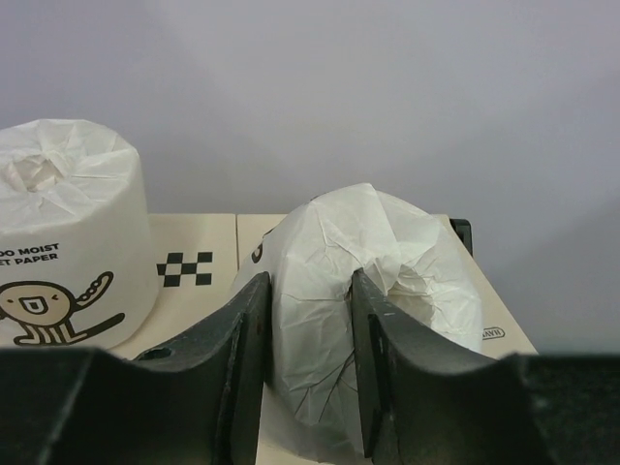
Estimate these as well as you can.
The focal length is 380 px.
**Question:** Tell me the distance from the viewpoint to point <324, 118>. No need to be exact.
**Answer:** 0.44 m

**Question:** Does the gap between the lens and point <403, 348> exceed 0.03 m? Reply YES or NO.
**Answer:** YES

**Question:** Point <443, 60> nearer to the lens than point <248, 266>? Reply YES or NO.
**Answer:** NO

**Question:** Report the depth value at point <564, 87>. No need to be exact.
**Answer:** 0.42 m

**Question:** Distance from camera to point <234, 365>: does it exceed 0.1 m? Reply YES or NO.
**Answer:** NO

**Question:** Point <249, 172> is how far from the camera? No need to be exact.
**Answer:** 0.48 m

